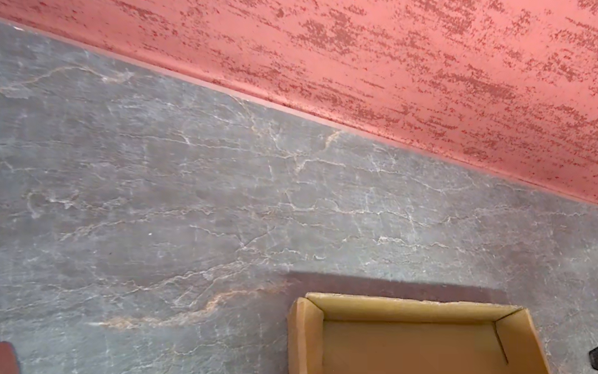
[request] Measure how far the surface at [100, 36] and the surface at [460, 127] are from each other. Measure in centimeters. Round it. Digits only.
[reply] 52
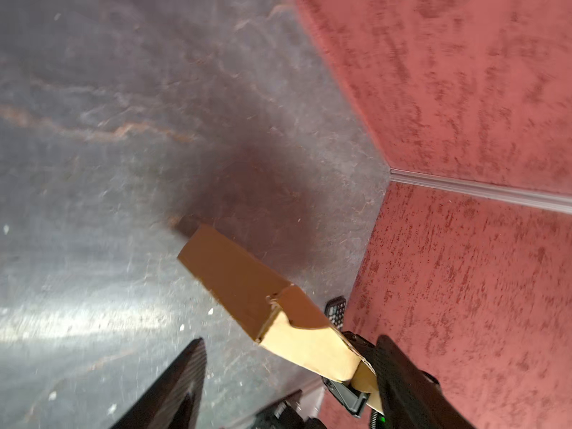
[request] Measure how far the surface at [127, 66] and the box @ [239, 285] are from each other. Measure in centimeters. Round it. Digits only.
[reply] 24
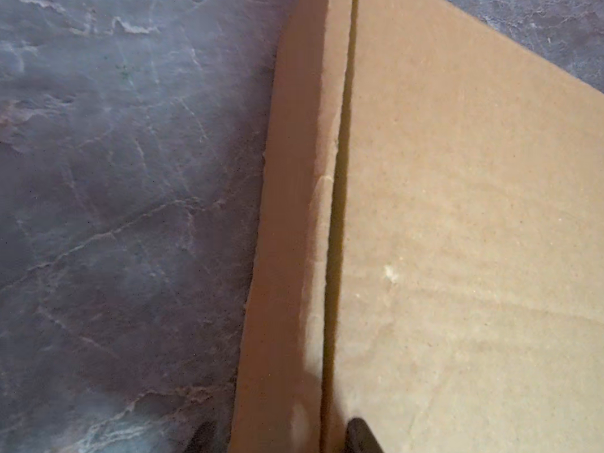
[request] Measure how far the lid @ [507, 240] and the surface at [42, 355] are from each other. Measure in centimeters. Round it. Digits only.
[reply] 16
